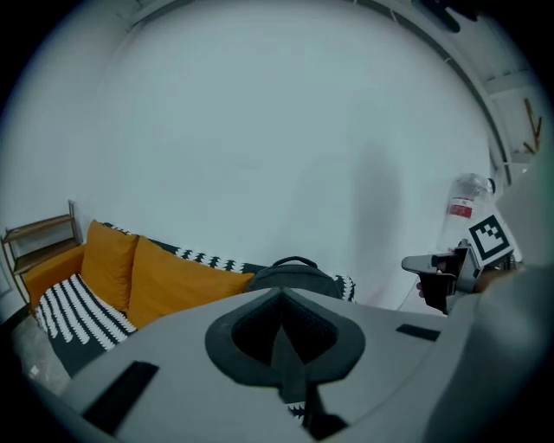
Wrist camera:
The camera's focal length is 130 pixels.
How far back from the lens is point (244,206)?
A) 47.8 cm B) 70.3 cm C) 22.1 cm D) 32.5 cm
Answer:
A)
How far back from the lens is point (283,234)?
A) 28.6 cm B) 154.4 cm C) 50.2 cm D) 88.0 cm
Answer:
C)
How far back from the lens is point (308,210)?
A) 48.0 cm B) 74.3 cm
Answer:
A)
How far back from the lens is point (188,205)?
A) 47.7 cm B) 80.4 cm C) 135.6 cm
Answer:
A)
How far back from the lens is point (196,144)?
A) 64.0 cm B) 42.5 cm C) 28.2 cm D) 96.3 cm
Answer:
B)
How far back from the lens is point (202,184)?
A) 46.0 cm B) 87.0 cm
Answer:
A)
